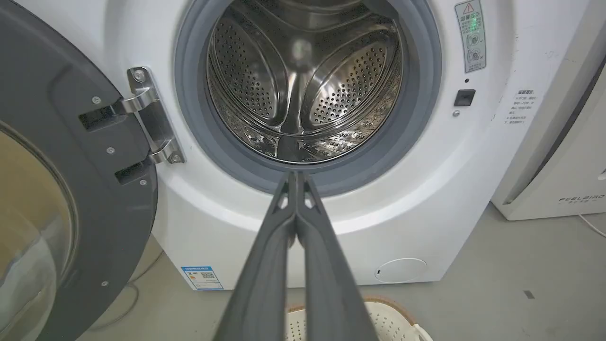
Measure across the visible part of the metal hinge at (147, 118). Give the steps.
Actual size ≈ 12.2 cm
Edges: (128, 69), (164, 161)
Size in pixels = √((164 - 128)² + (161 - 69)²) = 99 px
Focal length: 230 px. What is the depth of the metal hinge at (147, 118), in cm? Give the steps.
Distance = focal length · actual size / size in pixels = 230 · 12.2 / 99 = 28.3 cm
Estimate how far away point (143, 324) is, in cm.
54.9
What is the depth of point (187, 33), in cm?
25.9
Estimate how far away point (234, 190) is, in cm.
40.2
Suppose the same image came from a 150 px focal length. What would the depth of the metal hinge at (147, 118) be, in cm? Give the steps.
Distance = focal length · actual size / size in pixels = 150 · 12.2 / 99 = 18.5 cm
